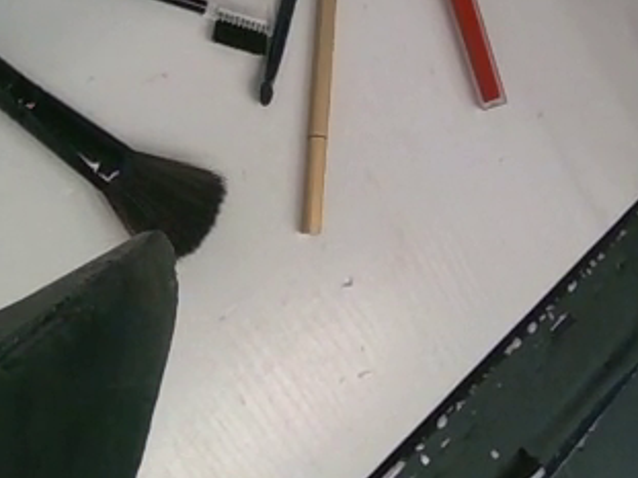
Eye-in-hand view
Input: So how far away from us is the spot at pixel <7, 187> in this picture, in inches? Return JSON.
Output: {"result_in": 12.3}
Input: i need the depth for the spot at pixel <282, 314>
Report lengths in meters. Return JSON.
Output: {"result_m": 0.357}
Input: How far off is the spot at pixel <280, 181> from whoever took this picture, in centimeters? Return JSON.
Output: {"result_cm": 36.1}
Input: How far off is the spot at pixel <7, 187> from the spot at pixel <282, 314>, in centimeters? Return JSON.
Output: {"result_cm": 11.1}
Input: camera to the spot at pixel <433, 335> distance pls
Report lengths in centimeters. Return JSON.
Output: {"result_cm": 39.2}
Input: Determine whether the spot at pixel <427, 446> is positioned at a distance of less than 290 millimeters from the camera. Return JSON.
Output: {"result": false}
